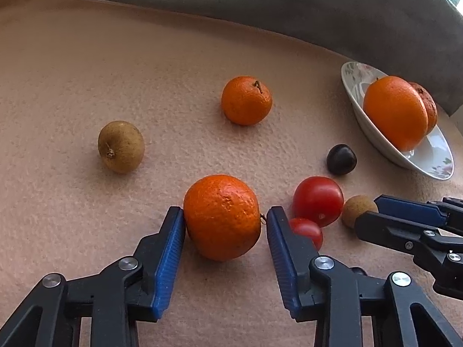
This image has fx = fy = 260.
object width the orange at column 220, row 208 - 3.3 centimetres
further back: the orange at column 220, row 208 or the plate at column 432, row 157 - the plate
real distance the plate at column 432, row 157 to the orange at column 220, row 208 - 28.1 centimetres
